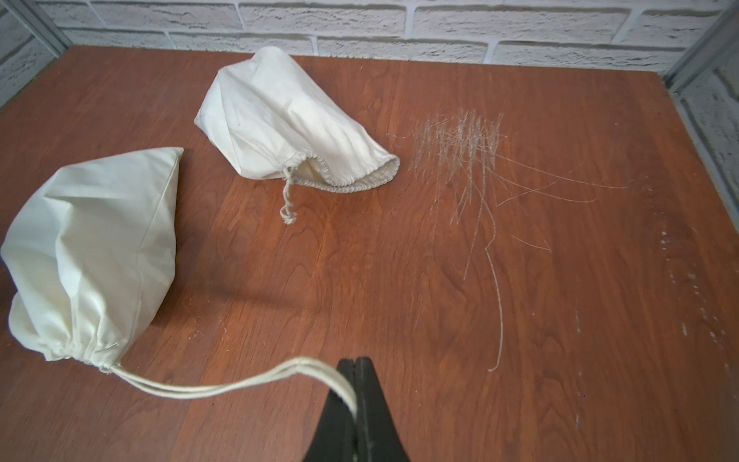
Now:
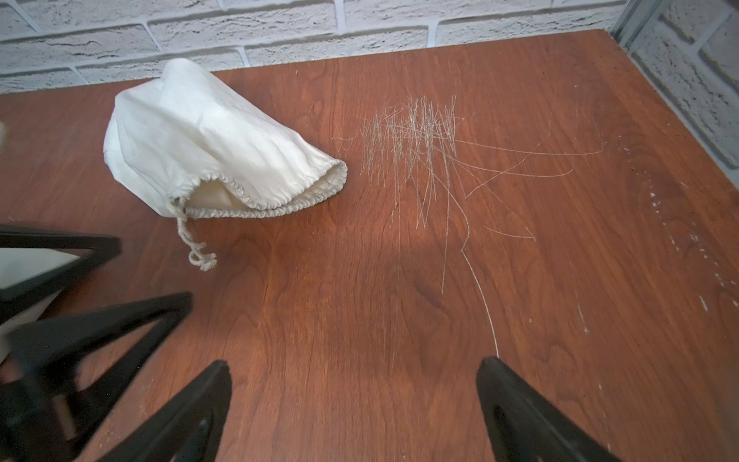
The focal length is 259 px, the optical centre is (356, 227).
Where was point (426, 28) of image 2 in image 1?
[486, 45]
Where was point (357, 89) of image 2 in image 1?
[414, 92]
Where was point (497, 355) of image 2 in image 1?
[500, 334]
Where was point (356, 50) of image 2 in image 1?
[416, 55]
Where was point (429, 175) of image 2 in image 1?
[467, 181]
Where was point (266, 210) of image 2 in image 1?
[336, 187]
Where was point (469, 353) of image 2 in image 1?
[478, 328]
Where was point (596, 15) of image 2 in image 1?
[652, 58]
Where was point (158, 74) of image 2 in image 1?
[238, 50]
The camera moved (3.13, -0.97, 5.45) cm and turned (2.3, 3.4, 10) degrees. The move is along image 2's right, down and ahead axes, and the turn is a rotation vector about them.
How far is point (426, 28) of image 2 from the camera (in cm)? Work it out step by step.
Match in image 1: (486, 45)
Lens distortion: small, but non-square pixels can throw off triangulation
Depth ≈ 39.6 cm
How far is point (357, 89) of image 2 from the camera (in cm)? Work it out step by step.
Match in image 1: (414, 92)
Lens distortion: small, but non-square pixels can throw off triangulation
Depth ≈ 37.4 cm
